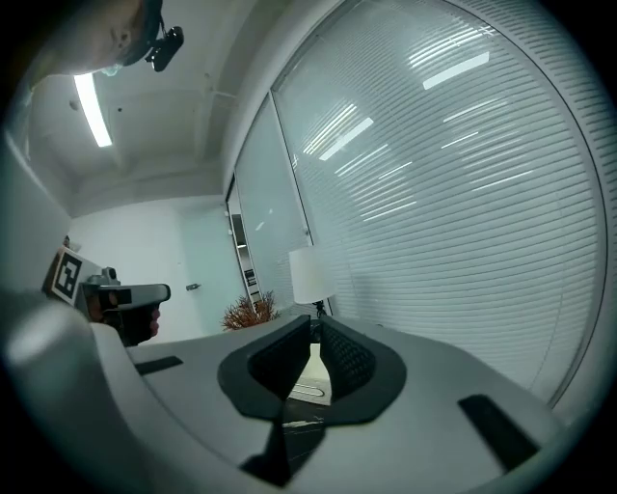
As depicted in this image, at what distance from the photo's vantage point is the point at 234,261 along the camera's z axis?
2.281 meters

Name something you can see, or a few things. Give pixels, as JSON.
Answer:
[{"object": "holder", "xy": [312, 372]}]

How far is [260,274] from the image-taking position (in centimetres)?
143.2

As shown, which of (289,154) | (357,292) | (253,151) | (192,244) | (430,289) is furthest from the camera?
(192,244)

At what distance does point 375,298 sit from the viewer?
20.71 inches

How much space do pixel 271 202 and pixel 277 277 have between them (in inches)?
23.00

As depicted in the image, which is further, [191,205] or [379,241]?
[191,205]

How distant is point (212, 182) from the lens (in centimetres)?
225.3

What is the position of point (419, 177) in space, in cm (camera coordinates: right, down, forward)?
(30.6, -19.6, 33.6)

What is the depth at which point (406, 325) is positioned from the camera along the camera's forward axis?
1.454 feet

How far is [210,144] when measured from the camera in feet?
6.678

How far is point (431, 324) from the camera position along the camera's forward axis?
0.369 m

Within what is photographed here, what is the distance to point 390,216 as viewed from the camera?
42.9 centimetres

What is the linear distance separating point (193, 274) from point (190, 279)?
0.284ft

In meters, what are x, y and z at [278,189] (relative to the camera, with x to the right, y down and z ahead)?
(-0.220, -0.366, 0.896)

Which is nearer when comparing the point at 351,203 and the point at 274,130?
the point at 351,203

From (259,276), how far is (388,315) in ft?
4.251

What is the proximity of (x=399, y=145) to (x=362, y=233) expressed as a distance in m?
0.319
